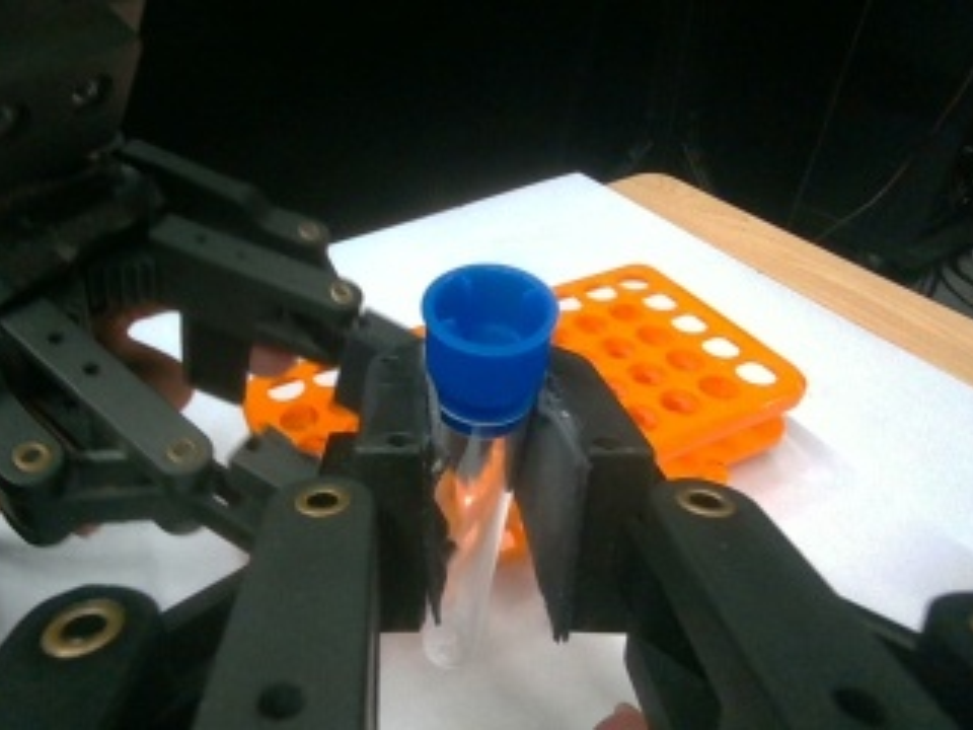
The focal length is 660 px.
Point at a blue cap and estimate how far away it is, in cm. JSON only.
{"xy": [488, 305], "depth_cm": 7.3}
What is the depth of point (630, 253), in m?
0.48
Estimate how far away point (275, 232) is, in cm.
16.7
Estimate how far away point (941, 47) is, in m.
1.16
